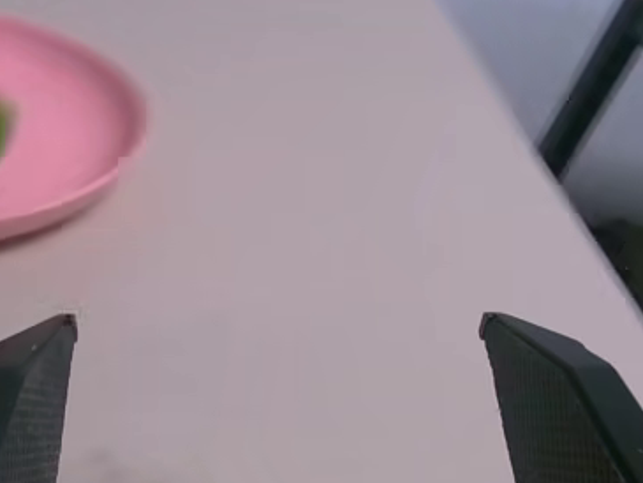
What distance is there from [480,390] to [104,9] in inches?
14.66

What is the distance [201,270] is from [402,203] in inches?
5.66

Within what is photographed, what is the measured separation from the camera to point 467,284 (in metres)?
0.368

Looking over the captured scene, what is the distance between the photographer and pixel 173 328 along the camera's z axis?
0.900ft

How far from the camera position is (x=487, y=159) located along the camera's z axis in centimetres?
48.3

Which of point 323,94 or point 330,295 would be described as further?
point 323,94

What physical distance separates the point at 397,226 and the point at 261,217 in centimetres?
7.9

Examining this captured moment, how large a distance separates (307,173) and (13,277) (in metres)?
0.184

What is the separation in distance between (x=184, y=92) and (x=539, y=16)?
86.0 centimetres

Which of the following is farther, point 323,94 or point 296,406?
point 323,94

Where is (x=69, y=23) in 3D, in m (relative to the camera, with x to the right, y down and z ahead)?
(-0.169, -0.147, 0.459)

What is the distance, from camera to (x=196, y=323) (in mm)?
282

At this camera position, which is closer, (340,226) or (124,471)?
(124,471)

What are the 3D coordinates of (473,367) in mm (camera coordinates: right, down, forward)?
(67, 57, 319)

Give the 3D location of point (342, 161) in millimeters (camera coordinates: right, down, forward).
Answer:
(11, -47, 421)

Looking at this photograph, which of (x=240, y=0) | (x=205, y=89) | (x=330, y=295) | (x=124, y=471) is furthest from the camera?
(x=240, y=0)

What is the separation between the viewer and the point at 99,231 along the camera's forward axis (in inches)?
11.98

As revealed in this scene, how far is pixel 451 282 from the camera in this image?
0.364 metres

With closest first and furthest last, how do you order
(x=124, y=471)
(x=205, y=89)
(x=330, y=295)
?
1. (x=124, y=471)
2. (x=330, y=295)
3. (x=205, y=89)

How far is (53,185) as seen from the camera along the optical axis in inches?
12.42

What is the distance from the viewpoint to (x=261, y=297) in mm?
308

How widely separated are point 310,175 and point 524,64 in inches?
34.80

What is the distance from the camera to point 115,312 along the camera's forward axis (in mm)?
270
